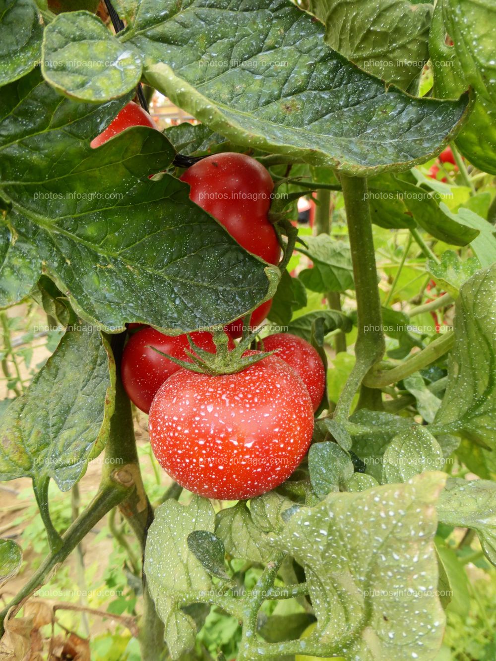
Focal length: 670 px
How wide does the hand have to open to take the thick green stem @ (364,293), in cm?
1.1 centimeters
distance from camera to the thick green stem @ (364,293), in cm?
38.6 centimeters
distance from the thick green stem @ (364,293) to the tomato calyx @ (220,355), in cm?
9.8 centimeters
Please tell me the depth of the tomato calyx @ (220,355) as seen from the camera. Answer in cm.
34.0 centimeters
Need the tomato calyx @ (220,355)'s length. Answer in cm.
6.1 centimeters
